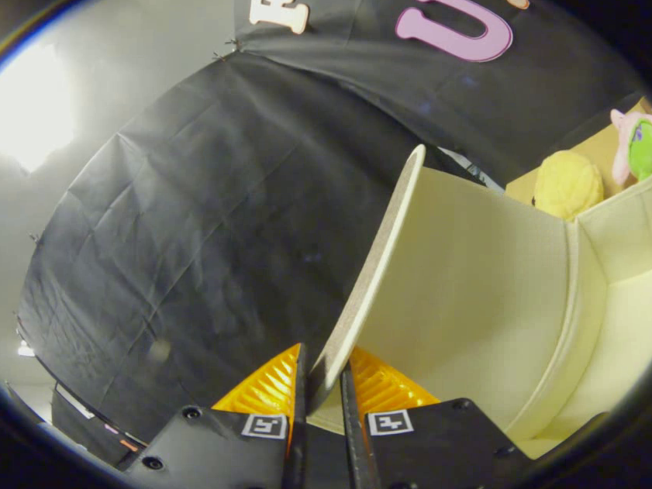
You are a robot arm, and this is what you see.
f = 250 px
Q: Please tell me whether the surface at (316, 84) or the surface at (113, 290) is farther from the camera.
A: It's the surface at (316, 84).
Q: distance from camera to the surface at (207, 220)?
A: Maybe 0.594 m.
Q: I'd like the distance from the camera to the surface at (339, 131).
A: 0.682 m or so.
